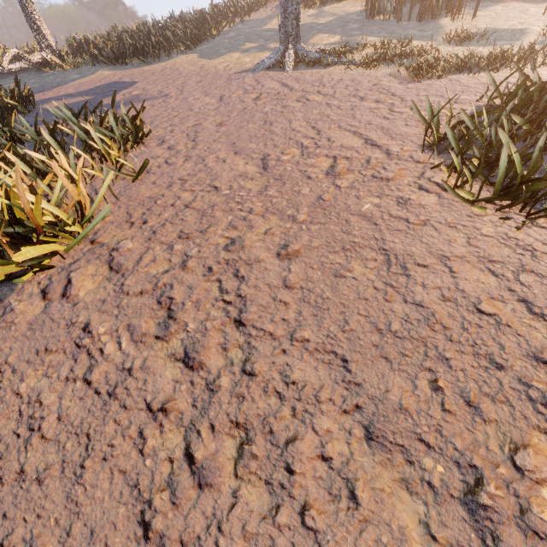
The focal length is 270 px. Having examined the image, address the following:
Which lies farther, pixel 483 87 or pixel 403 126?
pixel 483 87

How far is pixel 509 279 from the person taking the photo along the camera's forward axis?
8.79 feet

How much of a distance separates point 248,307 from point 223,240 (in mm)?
1076

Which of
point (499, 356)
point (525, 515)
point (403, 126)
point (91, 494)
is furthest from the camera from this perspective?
point (403, 126)

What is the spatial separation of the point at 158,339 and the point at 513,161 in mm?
4551

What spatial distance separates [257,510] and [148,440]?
39.3 inches

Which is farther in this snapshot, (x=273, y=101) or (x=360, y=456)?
(x=273, y=101)

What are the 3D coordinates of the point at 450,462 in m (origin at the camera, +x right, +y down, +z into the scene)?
(1.23, 1.31, 1.89)

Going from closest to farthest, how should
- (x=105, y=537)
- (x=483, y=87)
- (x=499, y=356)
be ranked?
(x=105, y=537) < (x=499, y=356) < (x=483, y=87)

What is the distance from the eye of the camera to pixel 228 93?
28.4ft

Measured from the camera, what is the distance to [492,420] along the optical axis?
6.55 feet

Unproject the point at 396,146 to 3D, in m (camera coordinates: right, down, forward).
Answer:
(2.19, -2.26, 4.88)

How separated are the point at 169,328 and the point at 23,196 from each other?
2.30m

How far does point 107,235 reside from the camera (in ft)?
12.3

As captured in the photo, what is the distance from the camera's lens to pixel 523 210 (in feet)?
10.9

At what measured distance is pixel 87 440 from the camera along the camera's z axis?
2.25 m

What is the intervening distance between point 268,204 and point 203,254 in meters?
1.25

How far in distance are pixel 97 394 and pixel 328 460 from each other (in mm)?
2058

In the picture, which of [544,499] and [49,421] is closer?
[544,499]

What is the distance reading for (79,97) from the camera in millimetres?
10539

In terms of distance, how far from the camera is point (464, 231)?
10.4 feet

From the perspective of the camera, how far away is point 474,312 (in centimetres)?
250

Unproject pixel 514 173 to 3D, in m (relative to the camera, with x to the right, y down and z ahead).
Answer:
(3.28, -1.35, 3.72)
